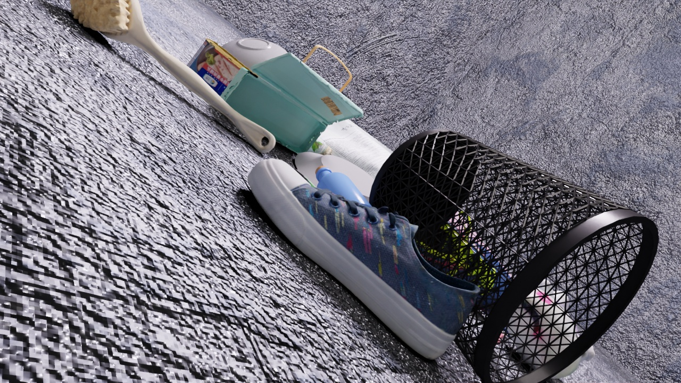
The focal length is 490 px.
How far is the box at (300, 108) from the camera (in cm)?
69.7
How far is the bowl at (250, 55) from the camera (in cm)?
79.4
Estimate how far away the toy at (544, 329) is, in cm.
73.8
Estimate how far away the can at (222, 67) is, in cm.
70.5
